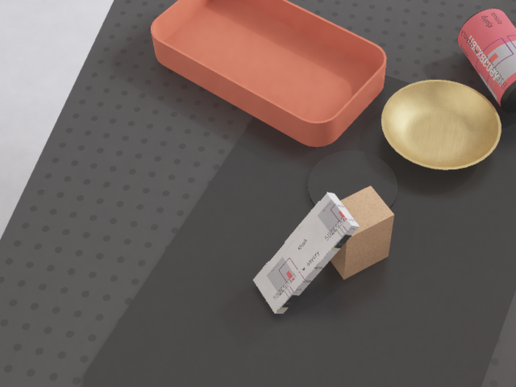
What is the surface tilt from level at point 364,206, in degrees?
~0 deg
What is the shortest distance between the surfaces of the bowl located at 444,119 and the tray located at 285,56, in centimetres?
~3 centimetres
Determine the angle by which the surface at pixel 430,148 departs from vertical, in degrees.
~90 deg
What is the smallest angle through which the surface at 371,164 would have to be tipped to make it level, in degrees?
~0 deg
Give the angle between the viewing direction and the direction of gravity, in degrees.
~37 deg
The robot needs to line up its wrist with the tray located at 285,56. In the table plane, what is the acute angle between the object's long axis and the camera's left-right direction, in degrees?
~38 deg
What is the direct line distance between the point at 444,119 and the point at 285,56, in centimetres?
~22 centimetres
